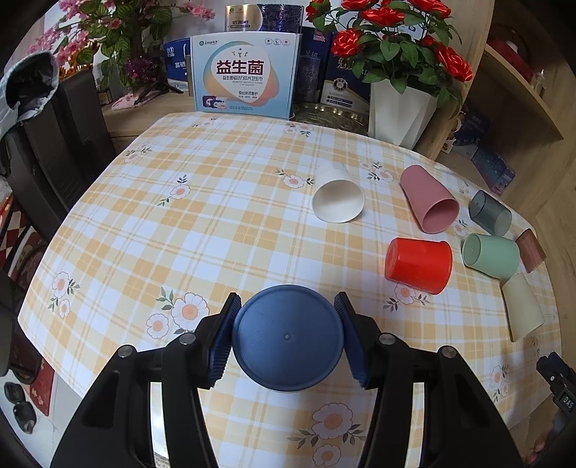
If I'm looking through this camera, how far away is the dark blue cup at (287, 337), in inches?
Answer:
~3.3 in
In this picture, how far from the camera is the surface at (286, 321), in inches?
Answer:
~3.4 in
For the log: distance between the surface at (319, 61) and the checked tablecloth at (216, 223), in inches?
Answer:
~21.6 in
